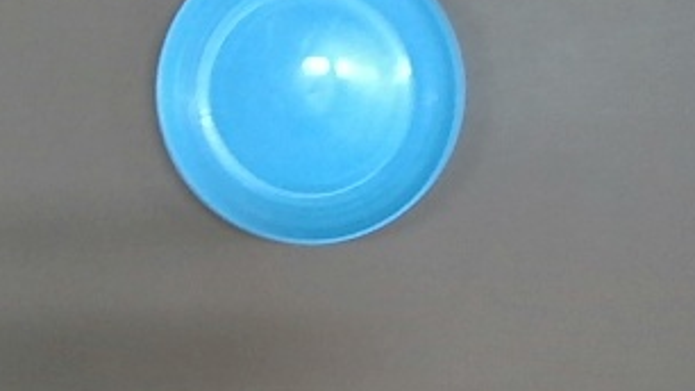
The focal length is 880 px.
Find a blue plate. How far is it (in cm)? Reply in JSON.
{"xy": [310, 76], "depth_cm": 58.6}
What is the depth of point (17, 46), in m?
0.588
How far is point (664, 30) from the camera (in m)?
0.593
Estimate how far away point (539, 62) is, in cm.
59.3
